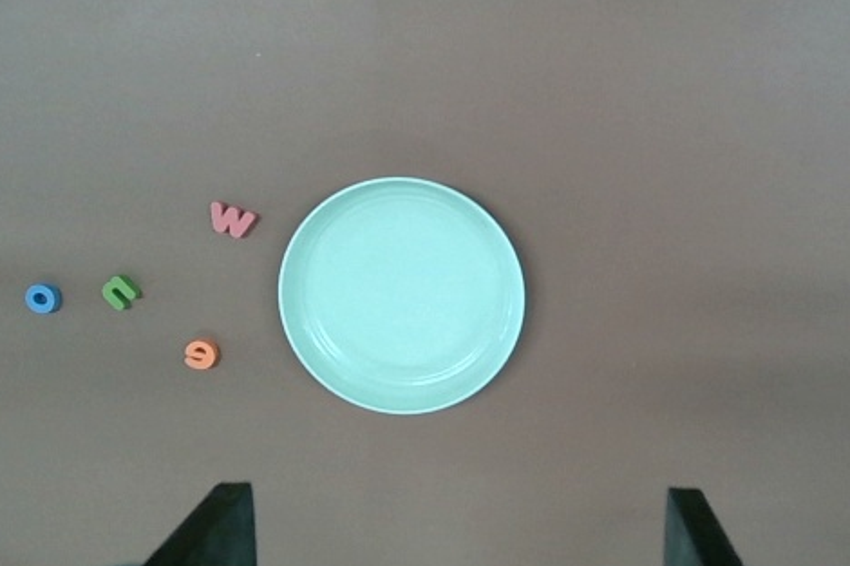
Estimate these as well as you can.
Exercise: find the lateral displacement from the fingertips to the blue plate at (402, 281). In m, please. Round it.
Left by 0.08 m
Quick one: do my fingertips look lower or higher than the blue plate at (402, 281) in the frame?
Lower
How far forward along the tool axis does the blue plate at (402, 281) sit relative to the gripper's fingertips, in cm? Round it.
Around 42 cm
